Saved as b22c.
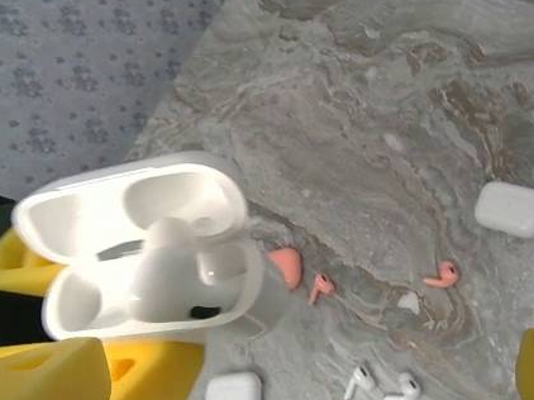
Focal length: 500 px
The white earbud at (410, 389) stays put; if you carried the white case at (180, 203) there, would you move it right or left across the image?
Right
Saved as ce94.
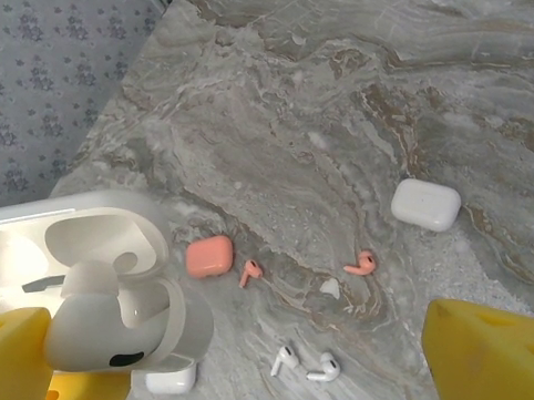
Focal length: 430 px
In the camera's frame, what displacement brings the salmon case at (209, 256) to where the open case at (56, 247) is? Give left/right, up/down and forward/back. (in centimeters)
Left by 1.1 centimeters, up by 9.2 centimeters and back by 40.3 centimeters
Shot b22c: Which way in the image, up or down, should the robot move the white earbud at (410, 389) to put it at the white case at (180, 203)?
Up
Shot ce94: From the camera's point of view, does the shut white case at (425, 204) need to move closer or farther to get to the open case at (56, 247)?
Closer
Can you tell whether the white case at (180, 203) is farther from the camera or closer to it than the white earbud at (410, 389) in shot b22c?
Closer
